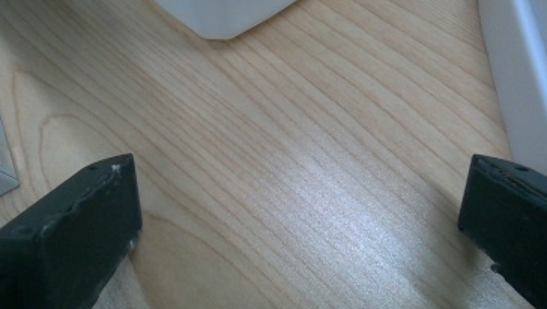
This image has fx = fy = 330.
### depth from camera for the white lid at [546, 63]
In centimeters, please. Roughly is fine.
Maybe 10cm.

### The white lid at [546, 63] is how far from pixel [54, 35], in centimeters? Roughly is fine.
roughly 18cm

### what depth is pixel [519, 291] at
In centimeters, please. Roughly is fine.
The depth is 7cm.

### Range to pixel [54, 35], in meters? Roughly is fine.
I'd estimate 0.13m.

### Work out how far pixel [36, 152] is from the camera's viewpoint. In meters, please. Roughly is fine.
The camera is 0.11m from pixel [36, 152].

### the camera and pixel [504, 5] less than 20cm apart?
yes

